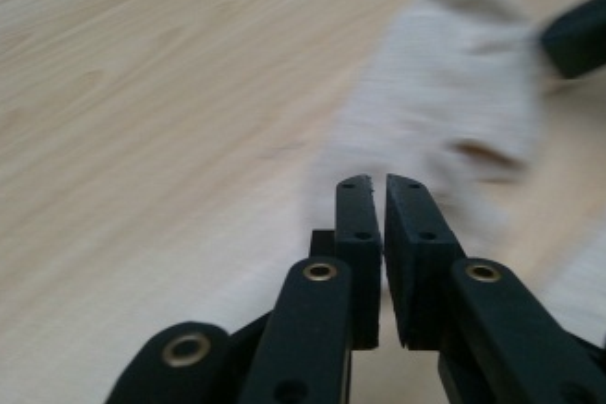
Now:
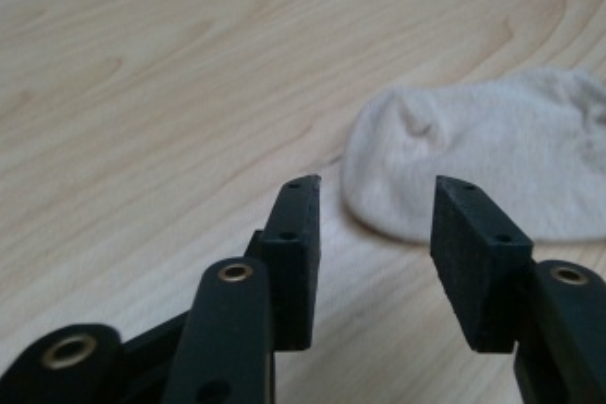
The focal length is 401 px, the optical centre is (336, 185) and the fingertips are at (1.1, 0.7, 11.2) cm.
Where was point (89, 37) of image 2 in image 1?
[70, 55]
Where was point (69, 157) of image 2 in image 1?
[57, 165]
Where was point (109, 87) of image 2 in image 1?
[90, 99]
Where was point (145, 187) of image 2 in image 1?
[124, 185]
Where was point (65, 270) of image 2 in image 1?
[56, 265]
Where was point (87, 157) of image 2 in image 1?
[73, 164]
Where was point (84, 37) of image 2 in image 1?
[65, 56]
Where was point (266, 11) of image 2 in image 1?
[231, 13]
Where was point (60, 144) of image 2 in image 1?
[48, 155]
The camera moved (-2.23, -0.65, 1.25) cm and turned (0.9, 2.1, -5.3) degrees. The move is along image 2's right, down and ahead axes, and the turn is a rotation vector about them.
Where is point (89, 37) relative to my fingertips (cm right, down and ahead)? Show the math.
Same point in image 1: (70, 55)
Lens distortion: small
Without the rotation = (70, 55) rotated by (-0.9, -2.1, 5.3) degrees = (63, 34)
Shift in x = 63 - 89 = -26 px
Pixels from centre = 63 - 336 = -273 px
Depth = (focal length * move right - pixels from centre * move ahead) / shift = (401 * (-2.23) - (-273) * 1.25) / (-26) = (-894.23 - (-341.25)) / (-26) = -552.98 / (-26) = 21.3 cm
Right of the camera: about -13.2 cm
Down from the camera: about -8.0 cm
Offset = (right, down, depth) - fingertips = (-13.2, -8.0, 21.3) - (1.1, 0.7, 11.2) = (-14.3, -8.7, 10.1) cm
Between the fingers? no
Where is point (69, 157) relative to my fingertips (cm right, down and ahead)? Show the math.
Same point in image 1: (57, 165)
Lens distortion: small
Without the rotation = (57, 165) rotated by (-0.9, -2.1, 5.3) degrees = (38, 144)
Shift in x = 38 - 69 = -31 px
Pixels from centre = 38 - 336 = -298 px
Depth = (focal length * move right - pixels from centre * move ahead) / shift = (401 * (-2.23) - (-298) * 1.25) / (-31) = (-894.23 - (-372.5)) / (-31) = -521.73 / (-31) = 16.8 cm
Right of the camera = (x - centre x) * depth / focal length = (69 - 336) * 16.8 / 401 = -11.2 cm
Down from the camera = (y - centre y) * depth / focal length = (157 - 185) * 16.8 / 401 = -1.2 cm
Offset = (right, down, depth) - fingertips = (-11.2, -1.2, 16.8) - (1.1, 0.7, 11.2) = (-12.3, -1.9, 5.6) cm
Between the fingers? no
